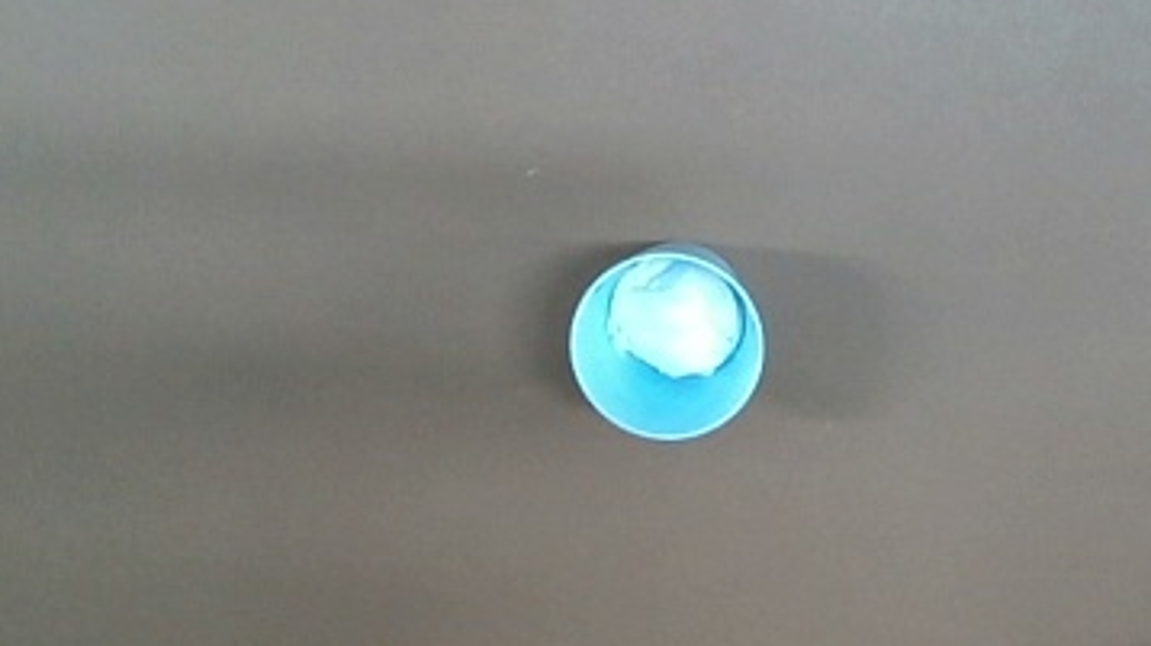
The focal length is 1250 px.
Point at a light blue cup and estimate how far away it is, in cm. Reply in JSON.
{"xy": [667, 329], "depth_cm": 55.1}
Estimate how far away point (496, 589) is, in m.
0.603
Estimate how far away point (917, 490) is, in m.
0.588
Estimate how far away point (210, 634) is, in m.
0.611
